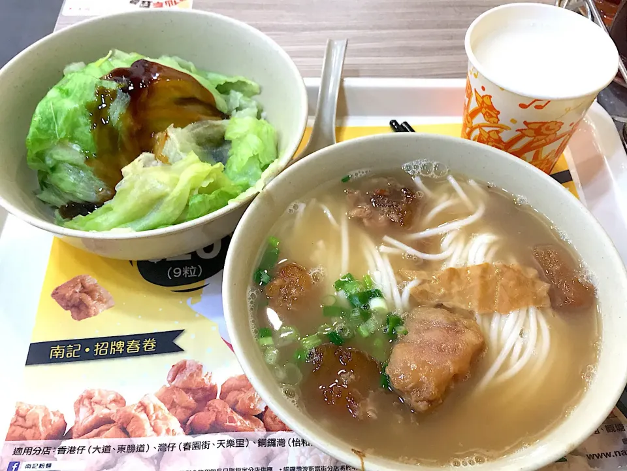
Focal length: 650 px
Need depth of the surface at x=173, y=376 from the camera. About 0.313 m.
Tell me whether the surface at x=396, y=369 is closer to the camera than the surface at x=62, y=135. Yes.
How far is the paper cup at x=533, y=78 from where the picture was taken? About 0.333 m.
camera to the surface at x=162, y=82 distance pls About 0.345 m.
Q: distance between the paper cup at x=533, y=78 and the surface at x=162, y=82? About 0.193 m.
